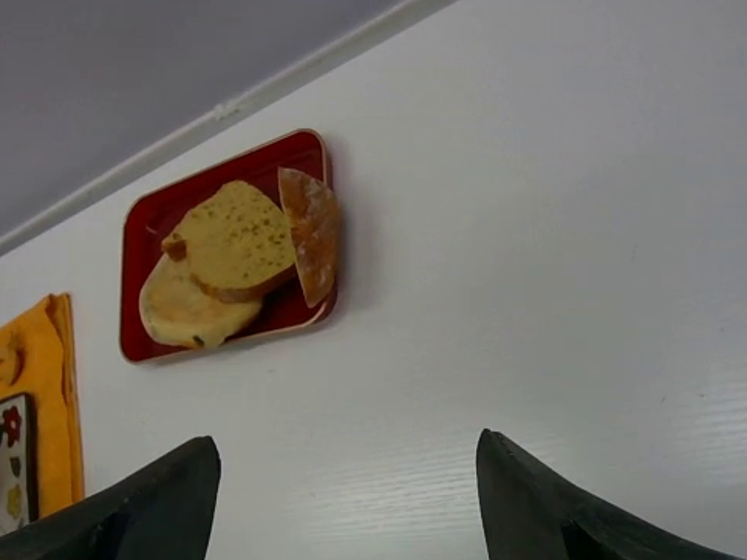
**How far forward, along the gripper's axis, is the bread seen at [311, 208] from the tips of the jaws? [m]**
0.273 metres along the approach axis.

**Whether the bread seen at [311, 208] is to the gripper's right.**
Nope.

